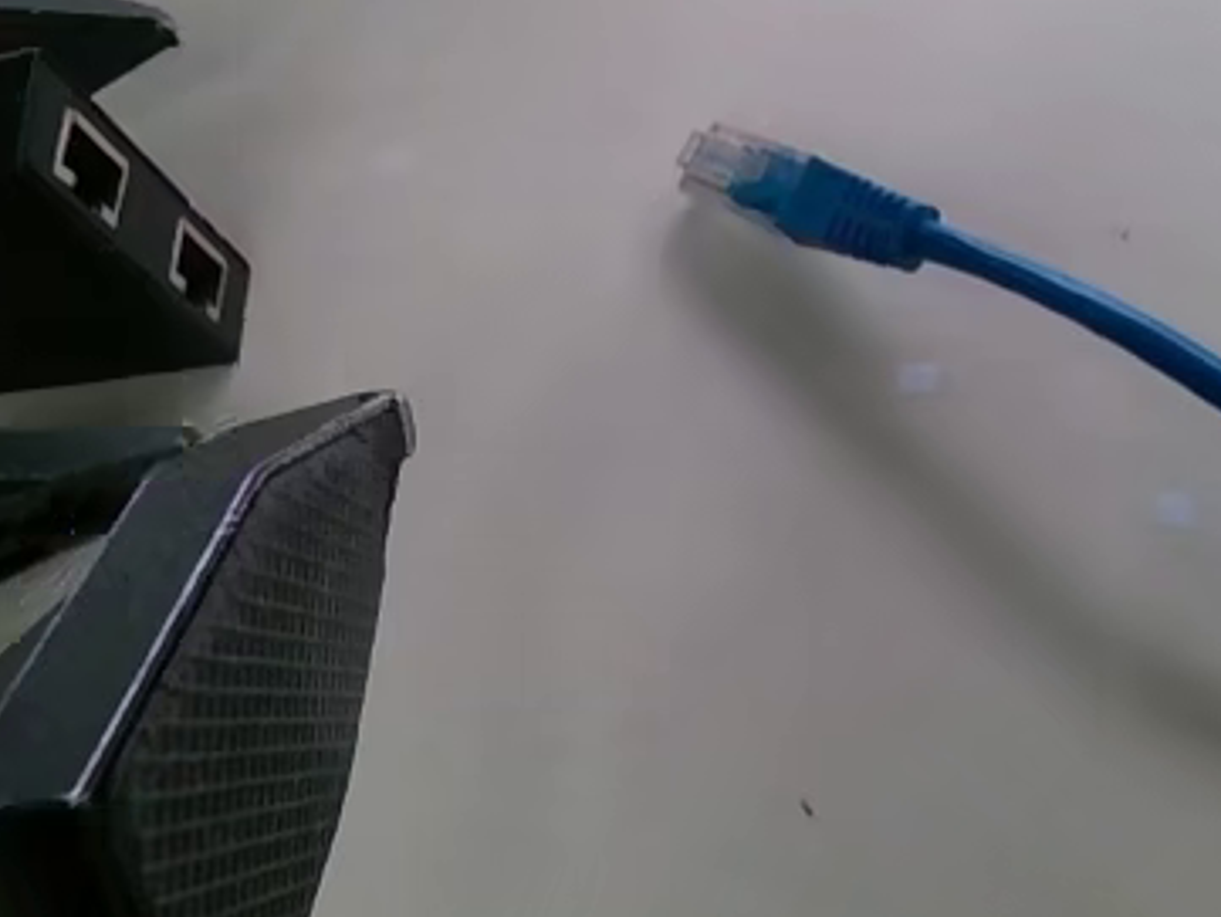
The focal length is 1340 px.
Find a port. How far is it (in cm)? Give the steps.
Location: (86, 160)
Edge pixels: (60, 139), (124, 199)
Apparent span = √((124 − 60)² + (199 − 139)²) = 88 px
Physical span ≈ 1.2 cm
Distance from the camera = focal length × physical span ÷ apparent span = 1340 × 1.2 ÷ 88 = 18.3 cm
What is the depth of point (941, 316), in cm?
18.0
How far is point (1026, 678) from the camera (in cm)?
15.3
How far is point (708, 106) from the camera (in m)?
0.21
